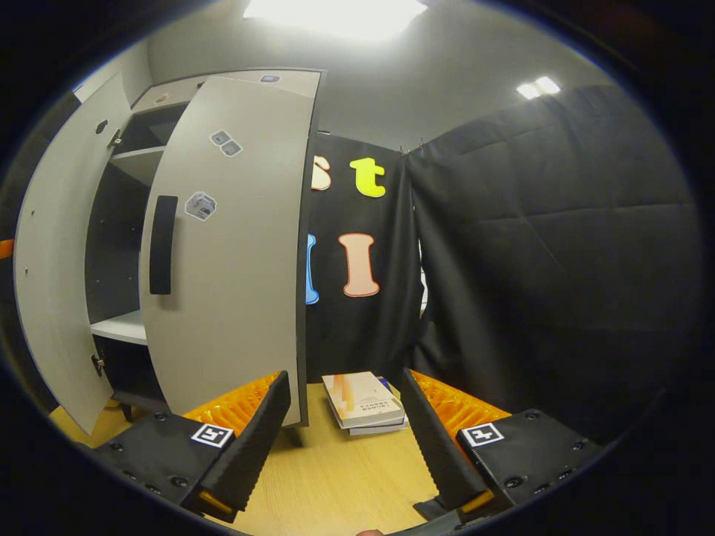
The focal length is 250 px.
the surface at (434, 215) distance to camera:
101.1 centimeters
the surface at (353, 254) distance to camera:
97.1 centimeters
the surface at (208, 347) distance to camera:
30.7 centimeters
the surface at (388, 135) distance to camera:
119.5 centimeters
